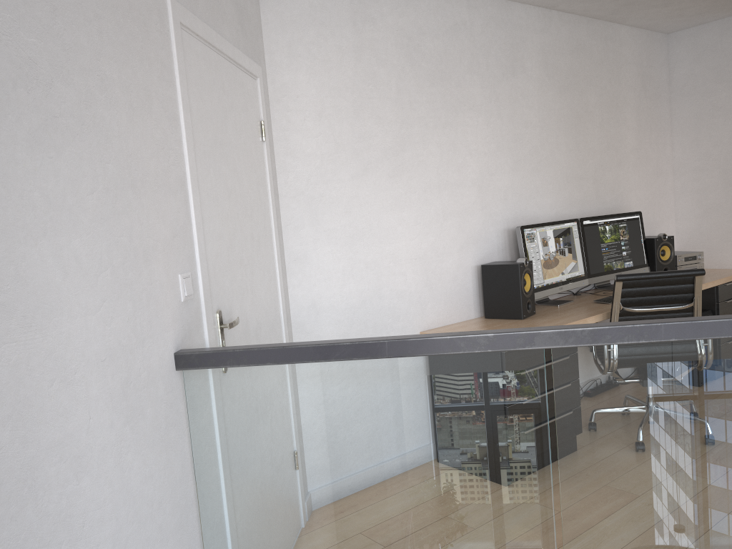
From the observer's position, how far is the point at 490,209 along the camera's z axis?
394cm

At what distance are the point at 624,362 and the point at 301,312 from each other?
5.80ft

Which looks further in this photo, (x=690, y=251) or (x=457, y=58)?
(x=690, y=251)

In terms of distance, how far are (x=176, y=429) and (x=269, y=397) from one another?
0.87ft

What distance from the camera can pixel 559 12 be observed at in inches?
171

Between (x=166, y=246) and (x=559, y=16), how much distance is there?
361 cm

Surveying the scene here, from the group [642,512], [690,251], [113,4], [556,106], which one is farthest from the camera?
[690,251]

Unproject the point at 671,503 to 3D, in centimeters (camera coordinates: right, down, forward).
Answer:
(80, 60, 165)

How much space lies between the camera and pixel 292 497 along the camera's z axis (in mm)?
1778

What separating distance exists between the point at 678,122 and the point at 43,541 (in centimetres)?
548

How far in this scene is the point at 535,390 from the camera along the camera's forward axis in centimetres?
167

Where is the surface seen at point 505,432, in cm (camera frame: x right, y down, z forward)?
(37, 42, 169)

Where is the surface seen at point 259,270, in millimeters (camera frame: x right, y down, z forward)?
(-439, -16, 2602)

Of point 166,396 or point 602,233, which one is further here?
point 602,233

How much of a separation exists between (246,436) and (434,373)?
56 cm

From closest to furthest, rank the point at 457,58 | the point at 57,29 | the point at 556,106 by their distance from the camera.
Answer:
the point at 57,29
the point at 457,58
the point at 556,106

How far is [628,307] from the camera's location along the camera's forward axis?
354 centimetres

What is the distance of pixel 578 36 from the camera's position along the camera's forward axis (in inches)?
176

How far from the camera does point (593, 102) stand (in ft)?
15.1

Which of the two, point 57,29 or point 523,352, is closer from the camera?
point 57,29

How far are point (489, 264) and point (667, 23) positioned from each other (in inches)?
107

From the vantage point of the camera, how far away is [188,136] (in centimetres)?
195

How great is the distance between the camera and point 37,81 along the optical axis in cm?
124
